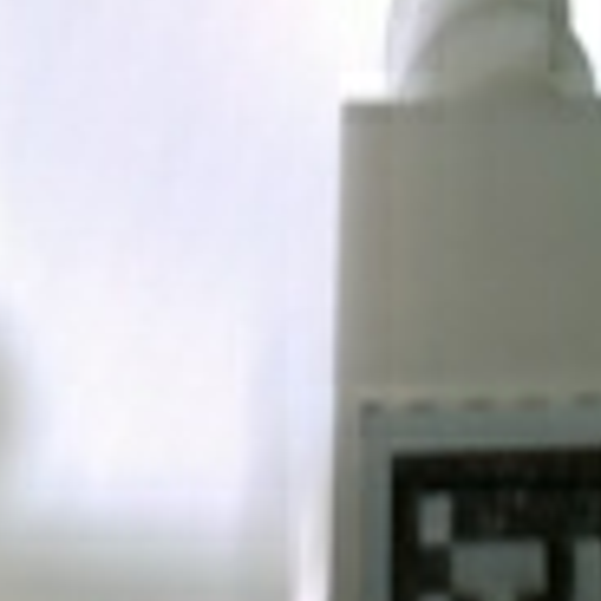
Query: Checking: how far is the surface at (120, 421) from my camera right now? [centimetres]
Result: Looks like 24.9 cm.
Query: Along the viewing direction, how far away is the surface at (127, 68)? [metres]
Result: It's roughly 0.226 m from the lens.
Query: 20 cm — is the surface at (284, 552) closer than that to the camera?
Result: No.
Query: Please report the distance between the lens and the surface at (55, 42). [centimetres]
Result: 22.3 cm or so.
